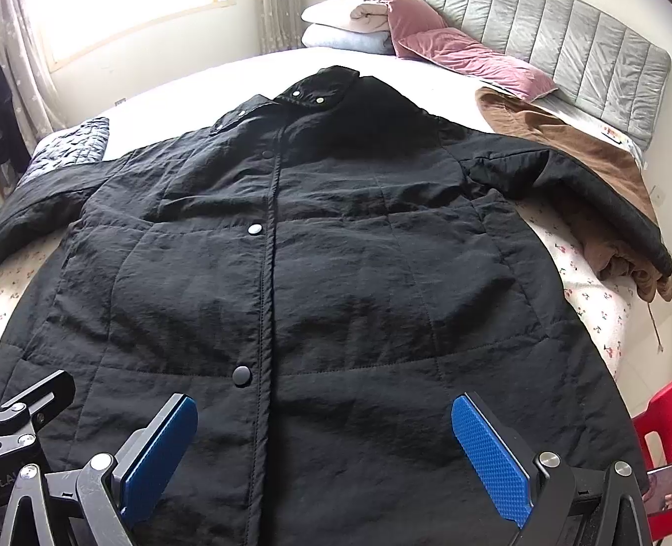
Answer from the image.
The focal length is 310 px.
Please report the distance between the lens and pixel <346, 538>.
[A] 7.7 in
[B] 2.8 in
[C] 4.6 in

[C]

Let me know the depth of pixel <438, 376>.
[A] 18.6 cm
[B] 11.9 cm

[A]

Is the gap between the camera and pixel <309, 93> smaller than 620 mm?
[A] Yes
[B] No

[A]

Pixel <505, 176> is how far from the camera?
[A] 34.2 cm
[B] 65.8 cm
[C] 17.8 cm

[A]

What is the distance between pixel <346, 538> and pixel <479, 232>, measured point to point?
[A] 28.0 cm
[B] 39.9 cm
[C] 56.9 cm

[A]

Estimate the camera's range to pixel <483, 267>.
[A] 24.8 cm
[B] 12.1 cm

[A]

